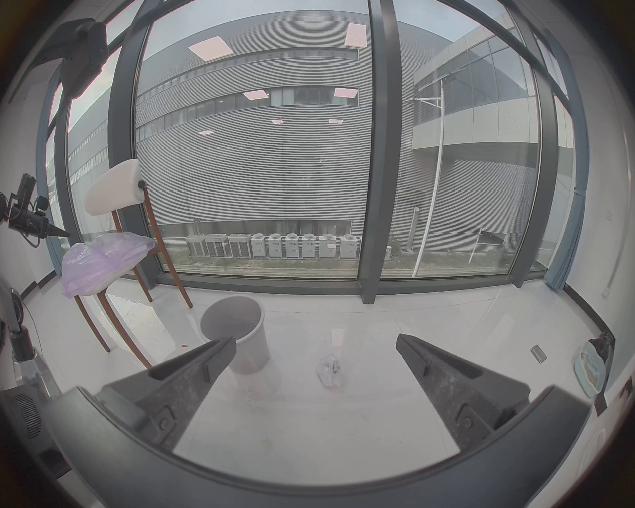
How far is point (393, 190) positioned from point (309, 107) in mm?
516

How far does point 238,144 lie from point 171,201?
53.0 centimetres

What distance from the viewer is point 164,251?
0.63m

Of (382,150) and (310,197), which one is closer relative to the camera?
(382,150)

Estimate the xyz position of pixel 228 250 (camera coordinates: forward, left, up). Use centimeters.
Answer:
(91.6, 50.9, 1.9)

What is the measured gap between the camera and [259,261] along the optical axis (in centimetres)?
94.4

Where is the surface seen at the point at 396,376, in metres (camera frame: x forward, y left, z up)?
(0.513, -0.290, -0.450)

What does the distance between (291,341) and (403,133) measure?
1.05 metres

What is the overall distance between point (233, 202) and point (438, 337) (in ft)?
3.90

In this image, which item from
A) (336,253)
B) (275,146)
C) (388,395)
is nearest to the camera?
(388,395)

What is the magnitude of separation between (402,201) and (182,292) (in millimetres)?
1209

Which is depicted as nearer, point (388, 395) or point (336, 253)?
point (388, 395)

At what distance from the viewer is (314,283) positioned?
95.2 cm

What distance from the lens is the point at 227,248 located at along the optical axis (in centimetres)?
91.1

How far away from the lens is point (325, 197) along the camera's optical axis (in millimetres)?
796

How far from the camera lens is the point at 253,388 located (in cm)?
47.8

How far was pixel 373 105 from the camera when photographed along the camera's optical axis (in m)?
0.59

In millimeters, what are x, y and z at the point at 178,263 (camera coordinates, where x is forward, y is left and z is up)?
(960, 934, -64)

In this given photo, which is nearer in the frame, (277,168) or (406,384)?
(406,384)

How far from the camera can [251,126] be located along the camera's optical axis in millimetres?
642

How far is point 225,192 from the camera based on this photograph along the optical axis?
781mm

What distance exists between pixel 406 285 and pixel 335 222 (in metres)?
0.54

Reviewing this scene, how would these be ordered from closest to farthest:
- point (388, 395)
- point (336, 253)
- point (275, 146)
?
point (388, 395) → point (275, 146) → point (336, 253)
